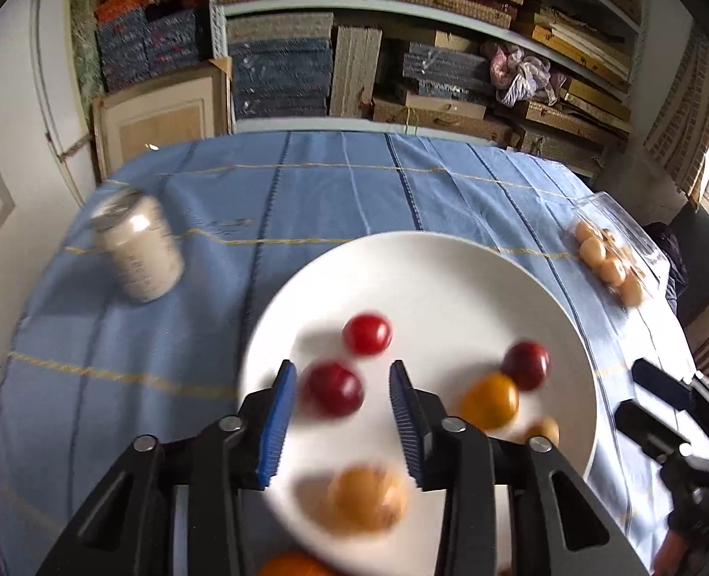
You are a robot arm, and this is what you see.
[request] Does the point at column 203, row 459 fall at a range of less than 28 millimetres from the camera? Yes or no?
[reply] No
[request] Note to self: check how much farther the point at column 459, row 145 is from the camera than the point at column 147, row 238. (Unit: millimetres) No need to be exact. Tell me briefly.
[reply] The point at column 459, row 145 is 299 millimetres farther back.
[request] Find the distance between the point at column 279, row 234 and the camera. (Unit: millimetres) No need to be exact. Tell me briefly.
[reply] That's 291 millimetres.
